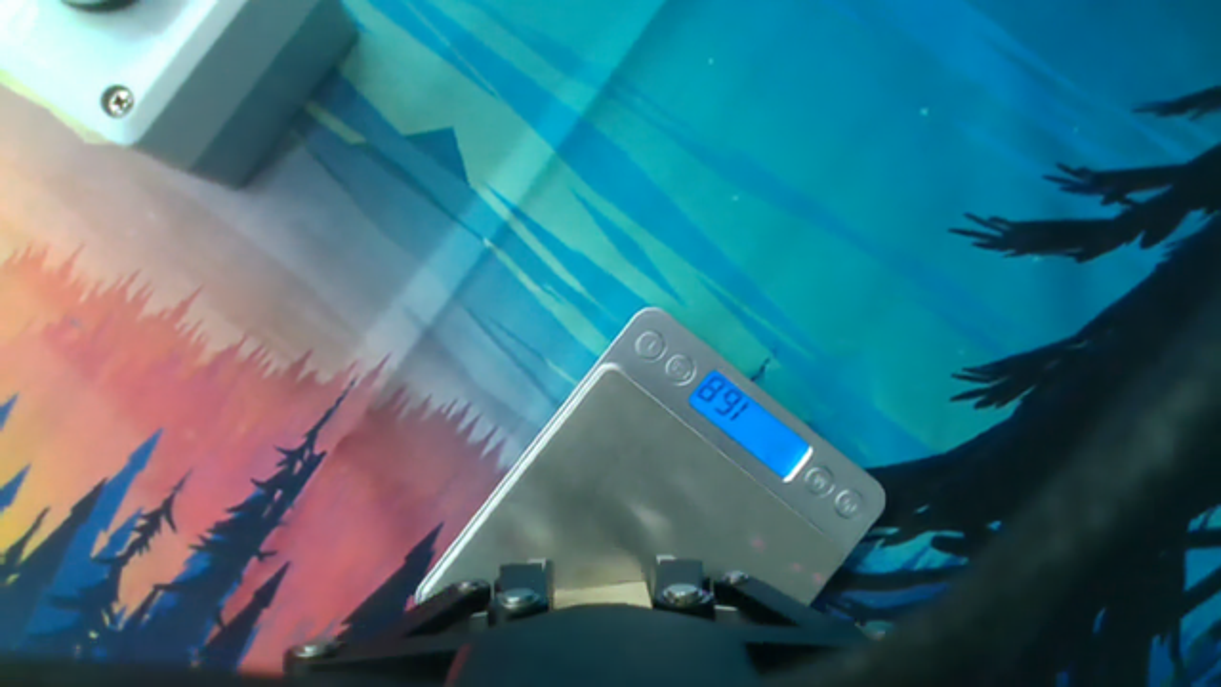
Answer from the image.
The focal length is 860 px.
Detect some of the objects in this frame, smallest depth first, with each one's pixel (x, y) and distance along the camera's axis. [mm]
1. gray plastic box: [206, 88], 224 mm
2. silver digital scale: [662, 449], 274 mm

